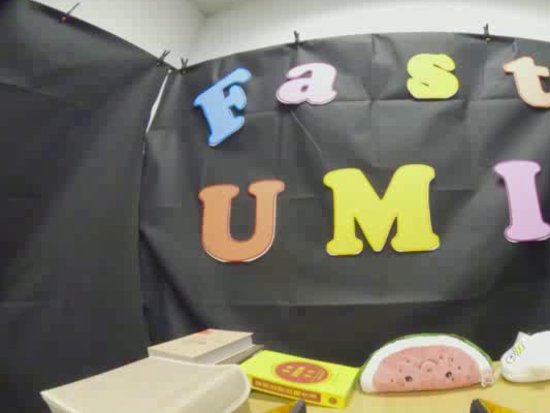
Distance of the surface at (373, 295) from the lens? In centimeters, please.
95.4 cm
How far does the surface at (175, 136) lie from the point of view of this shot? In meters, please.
1.453 m
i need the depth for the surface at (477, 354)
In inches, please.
21.5 in
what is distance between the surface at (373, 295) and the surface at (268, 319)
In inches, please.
14.3 in
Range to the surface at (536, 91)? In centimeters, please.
89.1 cm
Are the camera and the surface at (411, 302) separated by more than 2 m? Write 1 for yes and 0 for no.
0
